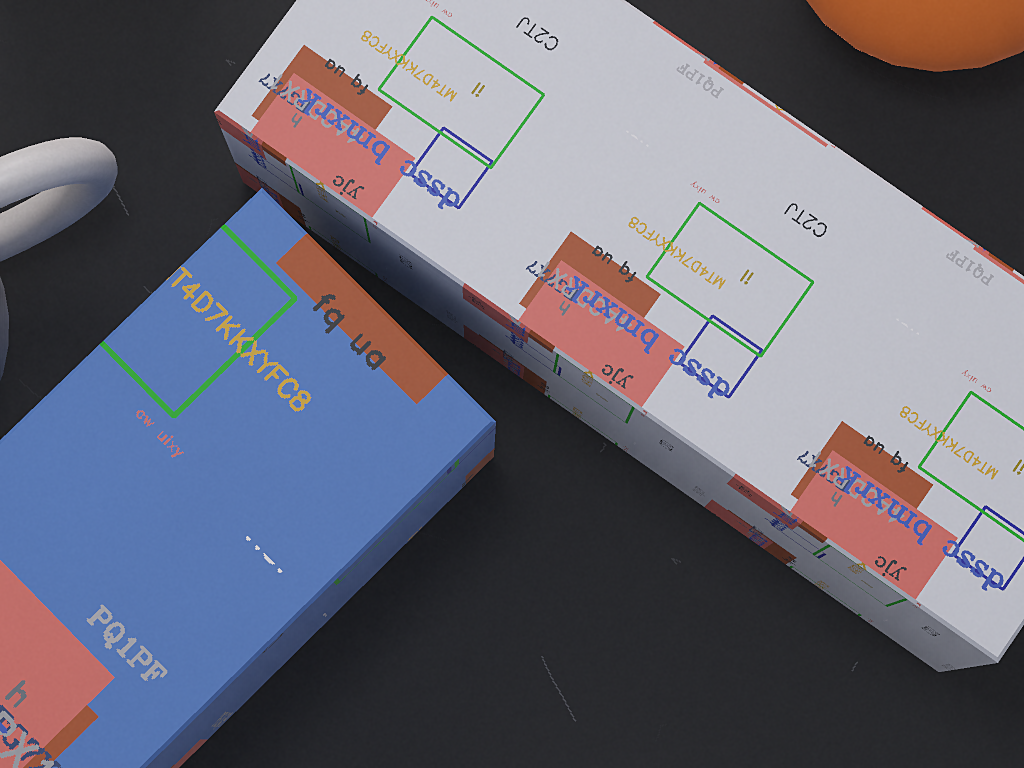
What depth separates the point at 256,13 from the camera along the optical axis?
25.93 inches

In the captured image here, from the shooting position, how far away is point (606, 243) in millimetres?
577

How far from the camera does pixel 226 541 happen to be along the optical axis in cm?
57.1

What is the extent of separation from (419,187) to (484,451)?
6.7cm

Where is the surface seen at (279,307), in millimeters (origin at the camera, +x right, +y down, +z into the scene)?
(-48, -16, 577)

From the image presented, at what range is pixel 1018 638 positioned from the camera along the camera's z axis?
64.2cm

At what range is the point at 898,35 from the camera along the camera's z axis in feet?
2.011

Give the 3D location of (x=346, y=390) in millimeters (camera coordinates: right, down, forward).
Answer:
(-34, 1, 575)

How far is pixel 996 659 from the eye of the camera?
567mm

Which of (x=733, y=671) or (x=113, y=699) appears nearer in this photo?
(x=113, y=699)

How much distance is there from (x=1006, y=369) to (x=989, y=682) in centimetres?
9.8

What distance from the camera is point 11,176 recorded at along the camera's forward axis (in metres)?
0.584

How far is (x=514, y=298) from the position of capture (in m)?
0.575

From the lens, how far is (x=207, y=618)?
56.9 centimetres

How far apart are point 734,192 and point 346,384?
0.294 feet

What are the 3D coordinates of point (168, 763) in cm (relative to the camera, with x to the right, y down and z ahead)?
(-7.4, 8.2, 60.2)

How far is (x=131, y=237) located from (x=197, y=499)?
0.101 meters

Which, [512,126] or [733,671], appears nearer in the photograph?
[512,126]

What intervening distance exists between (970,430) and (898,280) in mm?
34

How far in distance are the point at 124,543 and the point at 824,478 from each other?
0.472 feet
